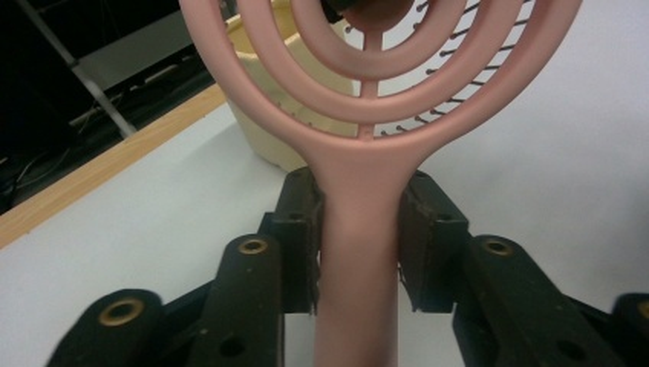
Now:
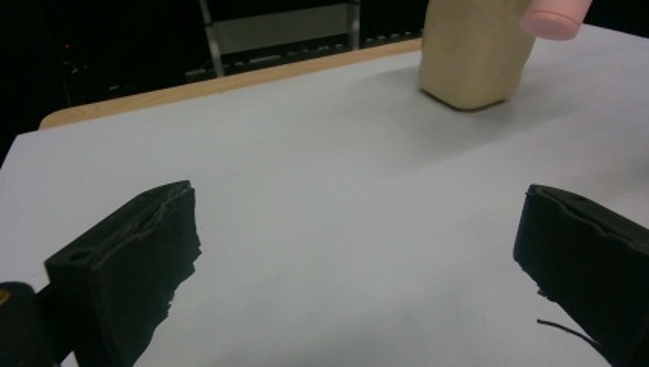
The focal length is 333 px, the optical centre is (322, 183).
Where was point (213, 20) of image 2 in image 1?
[77, 57]
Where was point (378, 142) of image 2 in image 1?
[206, 267]
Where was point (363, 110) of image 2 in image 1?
[193, 211]
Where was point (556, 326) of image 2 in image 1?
out of view
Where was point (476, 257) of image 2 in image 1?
out of view
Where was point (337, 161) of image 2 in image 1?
hidden
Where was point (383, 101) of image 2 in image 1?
[216, 186]
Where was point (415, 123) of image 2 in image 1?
[250, 214]
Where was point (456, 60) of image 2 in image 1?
[266, 132]
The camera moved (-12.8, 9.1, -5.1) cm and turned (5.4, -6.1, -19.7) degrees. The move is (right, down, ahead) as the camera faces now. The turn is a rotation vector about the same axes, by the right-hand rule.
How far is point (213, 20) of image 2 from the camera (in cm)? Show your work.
Match in image 1: (77, 57)
Lens distortion: small
With the camera's turn undone = (77, 57) rotated by (-5.4, 6.1, 19.7) degrees = (180, 36)
Parallax in x = 180 - 213 = -33 px
Pixels from centre = 180 - 322 = -142 px
Depth = (focal length * move right - pixels from centre * move ahead) / parallax = (333 * (-12.8) - (-142) * (-5.1)) / (-33) = (-4262.4 - 724.2) / (-33) = -4986.6 / (-33) = 151.1 cm
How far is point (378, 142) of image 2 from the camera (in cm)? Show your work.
Match in image 1: (206, 267)
Lens distortion: small
With the camera's turn undone = (206, 267) rotated by (-5.4, 6.1, 19.7) degrees = (215, 259)
Parallax in x = 215 - 378 = -163 px
Pixels from centre = 215 - 322 = -107 px
Depth = (focal length * move right - pixels from centre * move ahead) / parallax = (333 * (-12.8) - (-107) * (-5.1)) / (-163) = (-4262.4 - 545.7) / (-163) = -4808.1 / (-163) = 29.5 cm
